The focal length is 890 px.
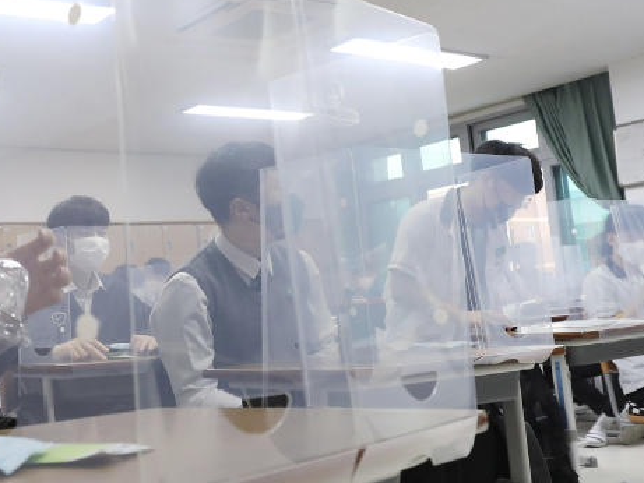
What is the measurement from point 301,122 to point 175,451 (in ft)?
1.31

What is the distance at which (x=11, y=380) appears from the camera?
95 centimetres

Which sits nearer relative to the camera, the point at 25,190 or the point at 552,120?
the point at 25,190

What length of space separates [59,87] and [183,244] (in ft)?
0.70

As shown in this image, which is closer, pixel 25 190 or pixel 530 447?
pixel 25 190

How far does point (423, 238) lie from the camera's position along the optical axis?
122 cm

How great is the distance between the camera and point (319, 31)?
1023 millimetres

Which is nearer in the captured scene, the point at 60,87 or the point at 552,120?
the point at 60,87

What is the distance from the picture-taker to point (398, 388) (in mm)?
1142

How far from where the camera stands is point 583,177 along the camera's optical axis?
7745 mm

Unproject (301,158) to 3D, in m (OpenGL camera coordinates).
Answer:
(-0.02, 0.09, -0.99)

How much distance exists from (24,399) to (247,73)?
1.41 feet

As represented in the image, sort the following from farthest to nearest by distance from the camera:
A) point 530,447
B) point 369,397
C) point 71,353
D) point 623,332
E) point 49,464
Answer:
point 623,332 > point 530,447 > point 369,397 > point 71,353 > point 49,464

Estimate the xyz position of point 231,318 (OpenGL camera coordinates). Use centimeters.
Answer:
(-10, -8, -97)

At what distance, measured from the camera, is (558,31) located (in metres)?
6.22

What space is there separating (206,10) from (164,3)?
0.09 meters

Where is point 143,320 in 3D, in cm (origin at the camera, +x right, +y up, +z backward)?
(-15, -7, -72)

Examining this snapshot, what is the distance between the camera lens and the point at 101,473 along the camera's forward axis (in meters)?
0.68

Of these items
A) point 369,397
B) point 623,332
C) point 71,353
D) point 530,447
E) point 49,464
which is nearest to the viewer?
point 49,464

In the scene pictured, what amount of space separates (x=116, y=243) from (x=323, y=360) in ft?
1.13

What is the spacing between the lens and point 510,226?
9.07 ft

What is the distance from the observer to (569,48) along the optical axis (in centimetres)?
669

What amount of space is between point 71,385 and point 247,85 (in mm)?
364
